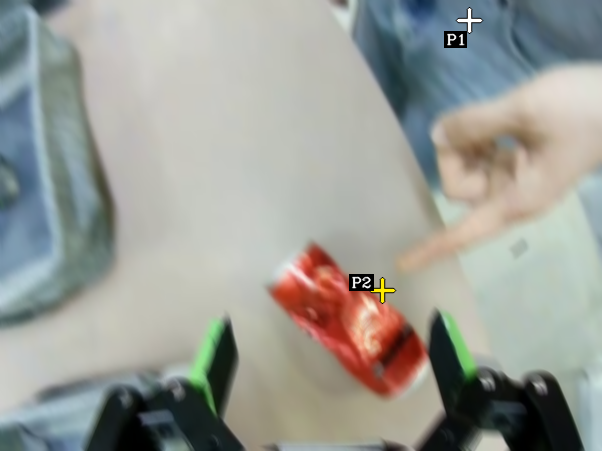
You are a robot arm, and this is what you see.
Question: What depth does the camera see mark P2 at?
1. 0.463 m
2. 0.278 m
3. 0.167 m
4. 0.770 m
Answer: 2.

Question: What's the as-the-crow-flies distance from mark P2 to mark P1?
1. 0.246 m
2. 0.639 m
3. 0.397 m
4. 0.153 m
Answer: 1.

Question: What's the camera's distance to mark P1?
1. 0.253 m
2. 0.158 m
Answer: 1.

